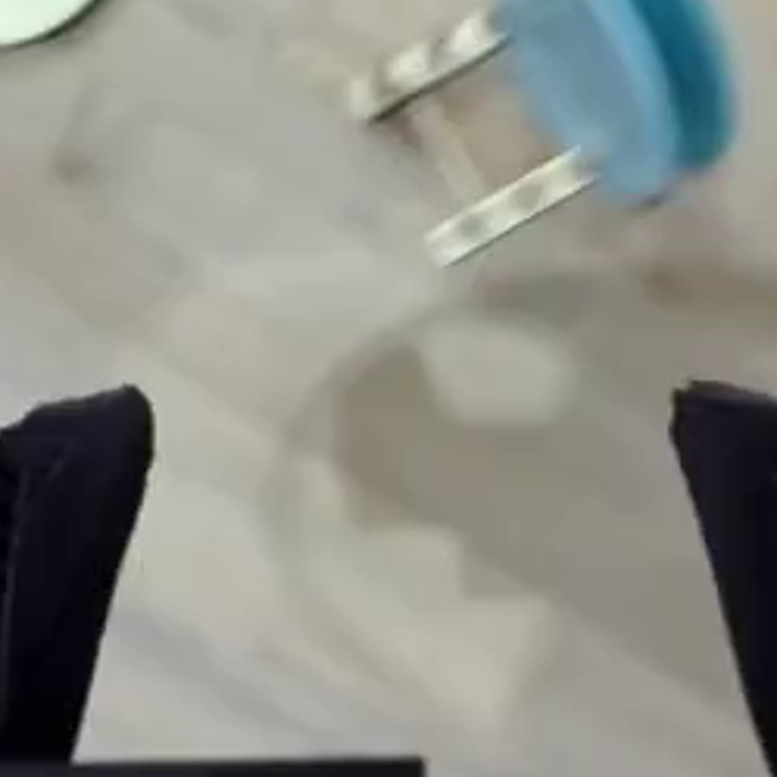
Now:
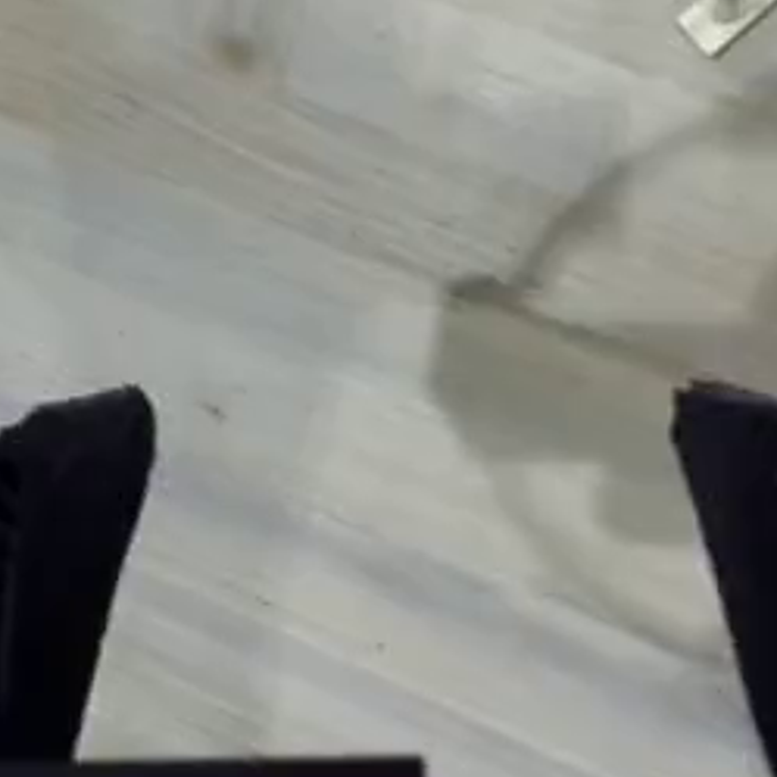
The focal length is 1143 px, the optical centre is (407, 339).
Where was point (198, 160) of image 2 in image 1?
[22, 255]
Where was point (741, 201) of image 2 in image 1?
[452, 376]
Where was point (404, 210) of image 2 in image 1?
[190, 331]
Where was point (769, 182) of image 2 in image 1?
[474, 366]
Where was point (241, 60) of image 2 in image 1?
[80, 176]
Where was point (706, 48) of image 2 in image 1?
[445, 258]
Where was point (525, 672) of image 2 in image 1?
[217, 729]
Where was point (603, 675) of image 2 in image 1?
[281, 738]
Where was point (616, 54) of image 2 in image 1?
[379, 247]
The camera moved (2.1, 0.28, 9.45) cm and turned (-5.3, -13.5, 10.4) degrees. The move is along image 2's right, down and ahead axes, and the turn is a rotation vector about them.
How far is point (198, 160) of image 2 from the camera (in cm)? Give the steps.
In image 1: (22, 255)
Lens distortion: small
Corrected for the turn = (22, 255) rotated by (5.3, 13.5, -10.4) degrees = (284, 199)
Parallax in x = 284 - 198 = 86 px
Pixels from centre = 284 - 407 = -123 px
Depth = (focal length * move right - pixels from centre * move ahead) / parallax = (1143 * 2.1 - (-123) * 9.45) / 86 = (2400.3 - (-1162.35)) / 86 = 3562.65 / 86 = 41.4 cm
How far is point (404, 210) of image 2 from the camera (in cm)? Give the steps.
In image 1: (190, 331)
Lens distortion: small
Corrected for the turn = (190, 331) rotated by (5.3, 13.5, -10.4) degrees = (453, 241)
Parallax in x = 453 - 404 = 49 px
Pixels from centre = 453 - 407 = 46 px
Depth = (focal length * move right - pixels from centre * move ahead) / parallax = (1143 * 2.1 - 46 * 9.45) / 49 = (2400.3 - 434.7) / 49 = 1965.6 / 49 = 40.1 cm
